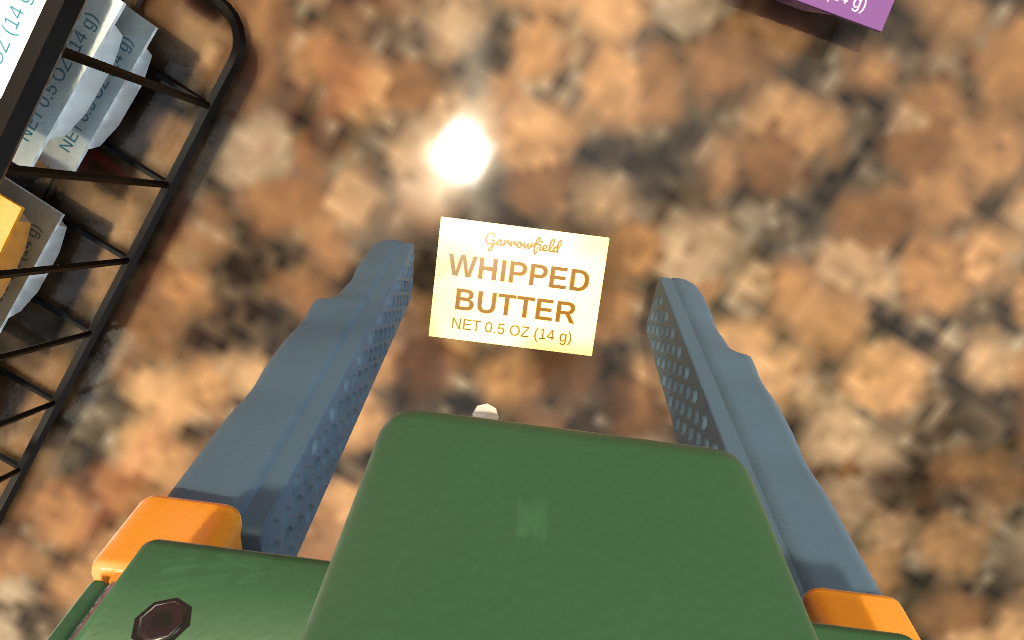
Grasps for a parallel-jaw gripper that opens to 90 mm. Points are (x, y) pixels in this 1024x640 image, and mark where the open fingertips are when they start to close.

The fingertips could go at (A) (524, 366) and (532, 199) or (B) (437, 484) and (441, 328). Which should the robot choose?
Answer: A

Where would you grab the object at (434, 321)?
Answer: [[506, 371], [530, 189]]

